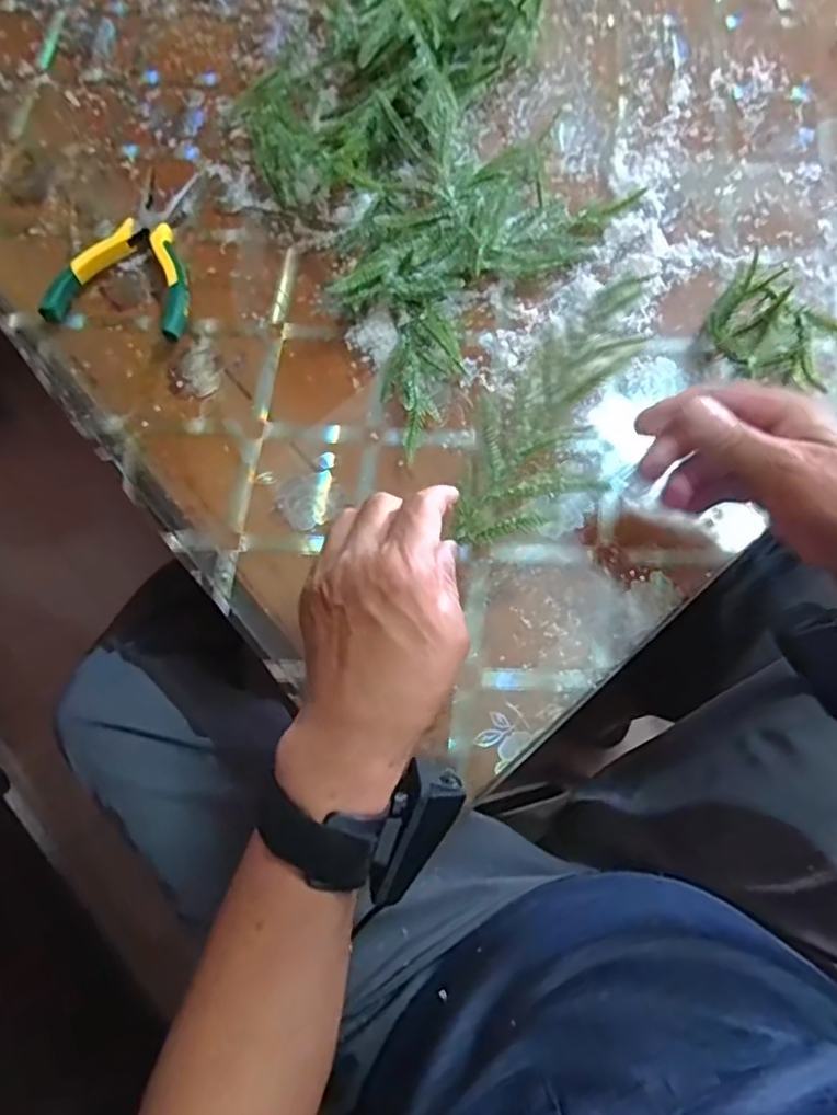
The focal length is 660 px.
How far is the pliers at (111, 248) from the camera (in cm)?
50.0
